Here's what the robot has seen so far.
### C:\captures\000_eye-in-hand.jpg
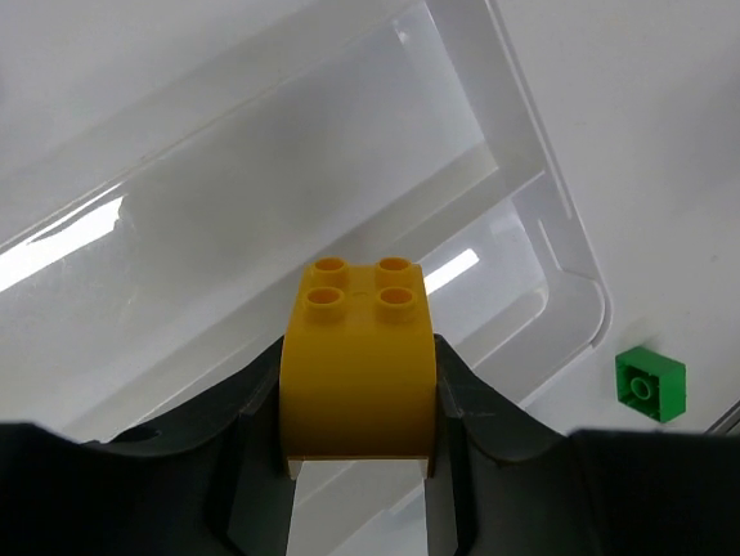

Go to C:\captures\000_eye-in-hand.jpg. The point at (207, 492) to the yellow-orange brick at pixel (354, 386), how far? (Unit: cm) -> 4.4 centimetres
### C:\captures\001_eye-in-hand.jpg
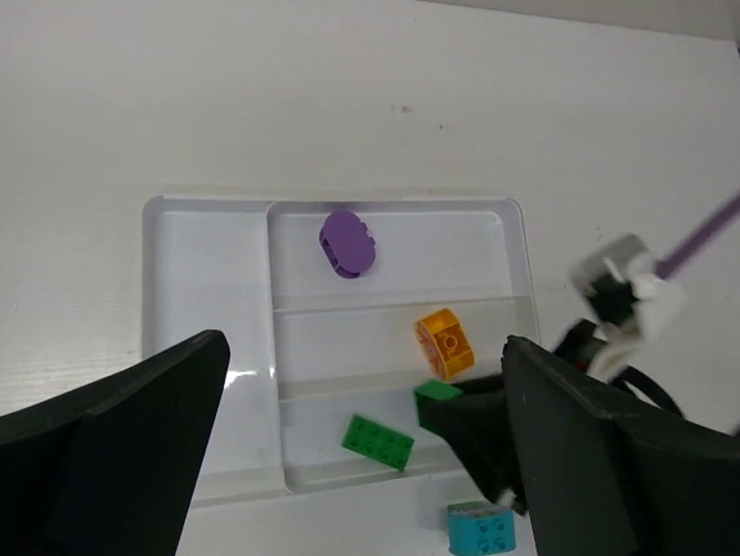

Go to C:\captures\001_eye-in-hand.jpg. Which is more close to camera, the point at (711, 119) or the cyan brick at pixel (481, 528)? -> The cyan brick at pixel (481, 528) is in front.
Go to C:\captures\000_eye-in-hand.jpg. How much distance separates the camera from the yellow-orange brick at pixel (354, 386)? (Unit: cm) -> Somewhere near 10.2 centimetres.
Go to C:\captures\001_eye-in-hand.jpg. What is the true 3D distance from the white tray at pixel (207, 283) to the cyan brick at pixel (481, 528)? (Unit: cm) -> The distance is about 33.4 centimetres.
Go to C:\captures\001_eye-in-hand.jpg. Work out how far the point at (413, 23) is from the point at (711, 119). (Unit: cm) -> Best guess: 43.3 centimetres.
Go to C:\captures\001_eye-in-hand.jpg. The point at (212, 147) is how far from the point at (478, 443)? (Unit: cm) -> Best guess: 38.0 centimetres.
